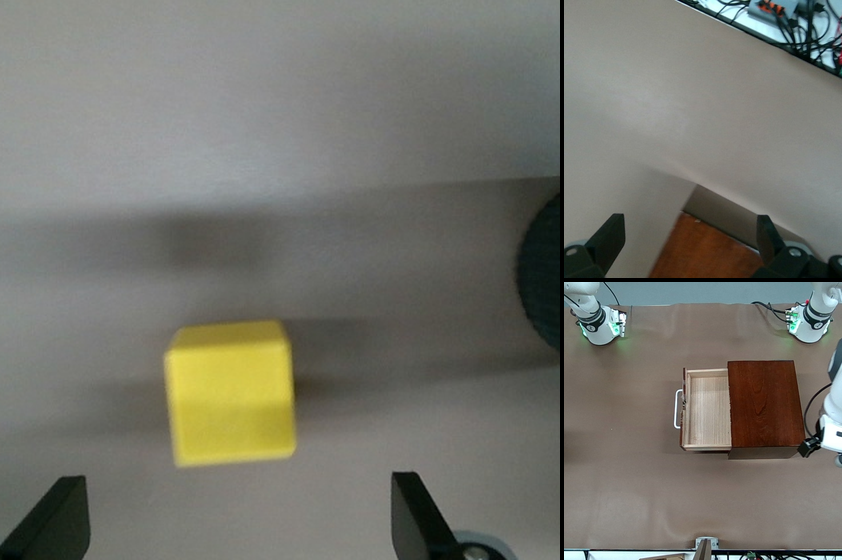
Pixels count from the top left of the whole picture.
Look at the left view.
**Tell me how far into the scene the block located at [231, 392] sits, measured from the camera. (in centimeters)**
21

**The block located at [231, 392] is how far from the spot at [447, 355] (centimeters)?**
12

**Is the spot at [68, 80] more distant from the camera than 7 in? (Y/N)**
Y

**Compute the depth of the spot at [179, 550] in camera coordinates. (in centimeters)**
27

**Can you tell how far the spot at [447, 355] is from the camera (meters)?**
0.27

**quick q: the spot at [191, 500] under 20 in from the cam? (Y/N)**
Y

